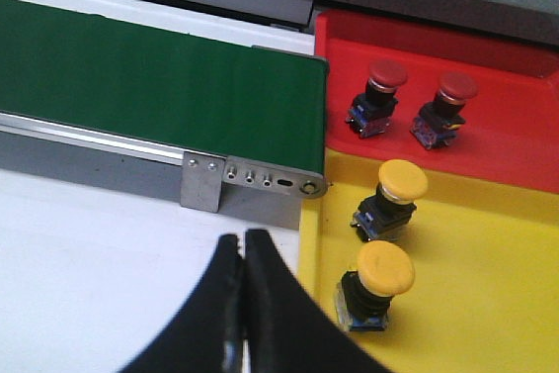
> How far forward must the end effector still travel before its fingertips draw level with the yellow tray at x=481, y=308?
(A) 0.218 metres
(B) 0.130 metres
A
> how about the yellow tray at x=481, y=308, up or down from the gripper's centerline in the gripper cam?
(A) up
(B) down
B
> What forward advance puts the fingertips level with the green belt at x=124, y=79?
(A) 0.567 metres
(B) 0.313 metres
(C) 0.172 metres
B
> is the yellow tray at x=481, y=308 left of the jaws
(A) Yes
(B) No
B
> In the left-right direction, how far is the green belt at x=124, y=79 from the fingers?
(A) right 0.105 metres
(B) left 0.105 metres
B
